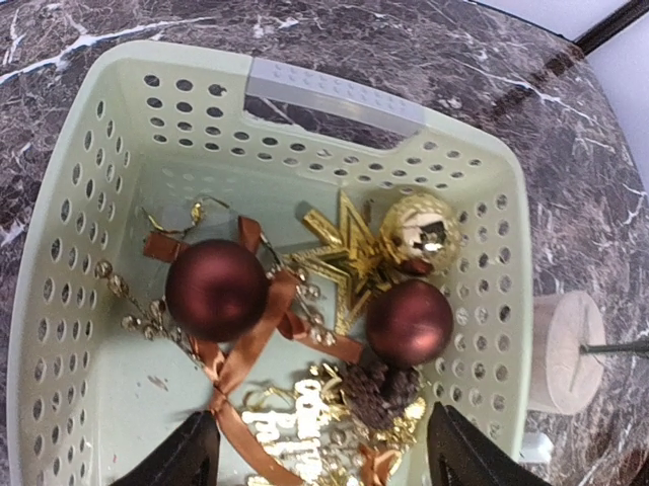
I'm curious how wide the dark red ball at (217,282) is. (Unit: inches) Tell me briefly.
Around 1.8 inches across.
